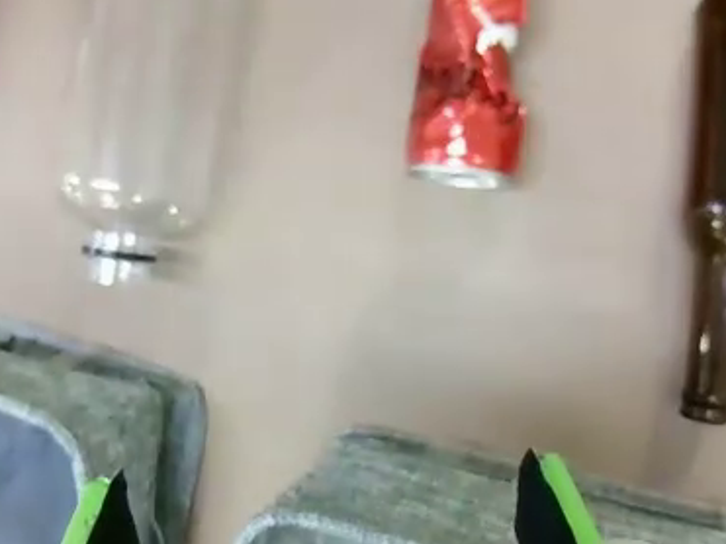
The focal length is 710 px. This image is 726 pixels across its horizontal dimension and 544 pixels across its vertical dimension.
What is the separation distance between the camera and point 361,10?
372 mm

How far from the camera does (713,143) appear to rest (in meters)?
0.292

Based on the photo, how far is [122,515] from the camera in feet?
0.413

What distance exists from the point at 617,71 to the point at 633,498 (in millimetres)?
211

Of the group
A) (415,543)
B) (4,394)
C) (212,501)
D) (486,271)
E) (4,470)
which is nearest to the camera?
(415,543)

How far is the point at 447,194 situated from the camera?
360 millimetres

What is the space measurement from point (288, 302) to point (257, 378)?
0.046 m

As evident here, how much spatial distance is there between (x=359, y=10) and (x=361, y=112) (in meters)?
0.058

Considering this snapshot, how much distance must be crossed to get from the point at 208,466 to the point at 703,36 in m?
0.348

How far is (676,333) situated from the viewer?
1.075ft

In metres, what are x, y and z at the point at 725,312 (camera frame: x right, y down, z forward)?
(0.160, 0.015, 0.289)

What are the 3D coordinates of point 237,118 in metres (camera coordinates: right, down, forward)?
(-0.069, -0.087, 0.391)

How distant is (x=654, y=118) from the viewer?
1.088 ft

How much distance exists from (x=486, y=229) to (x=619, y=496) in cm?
14.8

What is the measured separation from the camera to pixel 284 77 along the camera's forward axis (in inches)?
15.12

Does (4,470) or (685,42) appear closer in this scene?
(685,42)

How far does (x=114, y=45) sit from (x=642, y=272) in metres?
0.333

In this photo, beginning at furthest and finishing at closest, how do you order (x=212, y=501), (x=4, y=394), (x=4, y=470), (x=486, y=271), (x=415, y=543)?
(x=4, y=470) > (x=212, y=501) > (x=486, y=271) > (x=4, y=394) > (x=415, y=543)

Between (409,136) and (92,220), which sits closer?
(409,136)

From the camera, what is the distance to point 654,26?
13.02 inches

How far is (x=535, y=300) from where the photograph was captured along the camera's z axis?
13.66 inches

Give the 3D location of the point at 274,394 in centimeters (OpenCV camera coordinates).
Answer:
(-4.8, 6.6, 38.4)
